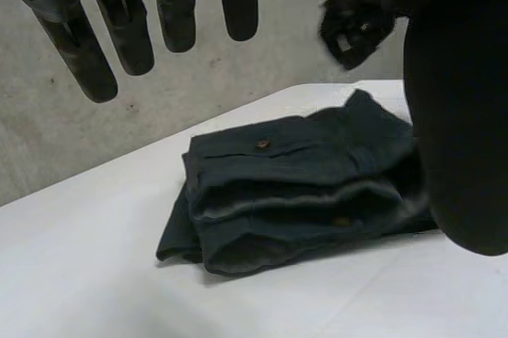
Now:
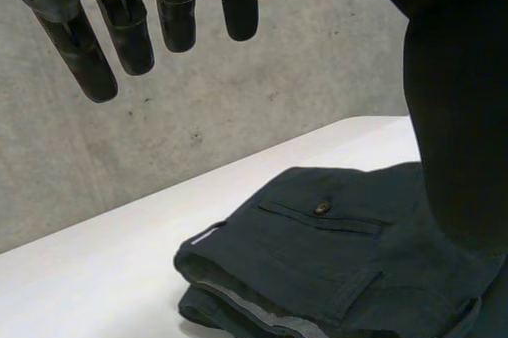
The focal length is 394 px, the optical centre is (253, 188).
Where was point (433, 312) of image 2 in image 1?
moved
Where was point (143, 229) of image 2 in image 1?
[72, 212]
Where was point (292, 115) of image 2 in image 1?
[236, 82]
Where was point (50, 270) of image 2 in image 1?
out of view
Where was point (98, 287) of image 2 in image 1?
[17, 283]
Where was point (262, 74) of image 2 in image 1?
[202, 38]
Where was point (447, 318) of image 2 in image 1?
moved
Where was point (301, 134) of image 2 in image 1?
[246, 103]
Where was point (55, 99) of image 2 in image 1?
out of view
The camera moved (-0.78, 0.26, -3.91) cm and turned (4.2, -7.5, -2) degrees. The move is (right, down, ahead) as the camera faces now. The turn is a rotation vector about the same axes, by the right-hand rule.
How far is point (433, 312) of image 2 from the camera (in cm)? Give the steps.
In image 1: it moved, so can't triangulate
Estimated depth: about 21.0 cm
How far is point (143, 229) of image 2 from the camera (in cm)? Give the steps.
In image 1: (72, 212)
Lens distortion: small
With the camera's turn undone = (72, 212) rotated by (-4.2, 7.5, 2) degrees = (129, 234)
Disparity in x = 129 - 143 = -14 px
Pixels from centre = 129 - 253 = -124 px
Depth = (focal length * move right - pixels from centre * move ahead) / disparity = (394 * (-0.78) - (-124) * (-3.91)) / (-14) = (-307.32 - 484.84) / (-14) = -792.16 / (-14) = 56.6 cm
